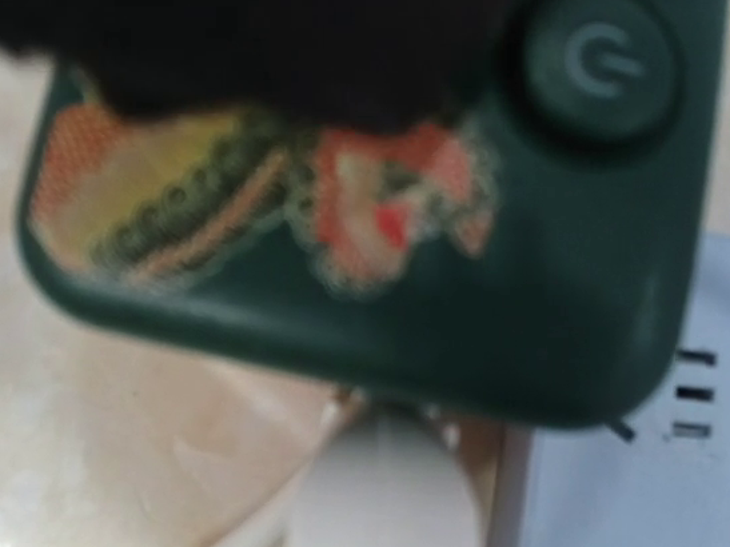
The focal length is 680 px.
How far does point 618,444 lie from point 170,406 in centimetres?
8.8

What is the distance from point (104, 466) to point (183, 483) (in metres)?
0.017

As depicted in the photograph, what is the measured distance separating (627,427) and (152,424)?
0.093 meters

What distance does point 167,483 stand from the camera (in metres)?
0.134

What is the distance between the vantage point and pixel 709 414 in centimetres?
11.1

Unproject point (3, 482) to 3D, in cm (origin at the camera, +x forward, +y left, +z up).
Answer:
(13.3, 7.8, -4.5)

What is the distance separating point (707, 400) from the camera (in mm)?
111

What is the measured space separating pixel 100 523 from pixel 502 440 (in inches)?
3.37

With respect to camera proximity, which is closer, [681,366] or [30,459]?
[681,366]

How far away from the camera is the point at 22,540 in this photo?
13.2cm

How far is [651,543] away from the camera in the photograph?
107 millimetres

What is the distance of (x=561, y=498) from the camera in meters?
0.109

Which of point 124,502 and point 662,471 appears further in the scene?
point 124,502

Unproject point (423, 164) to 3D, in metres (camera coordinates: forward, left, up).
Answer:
(0.048, -0.004, 0.008)

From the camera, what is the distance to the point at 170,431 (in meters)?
0.136

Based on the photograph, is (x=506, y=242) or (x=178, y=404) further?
(x=178, y=404)

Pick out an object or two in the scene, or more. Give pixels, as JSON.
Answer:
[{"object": "white plug", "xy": [383, 524]}]

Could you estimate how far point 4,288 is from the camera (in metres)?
0.139
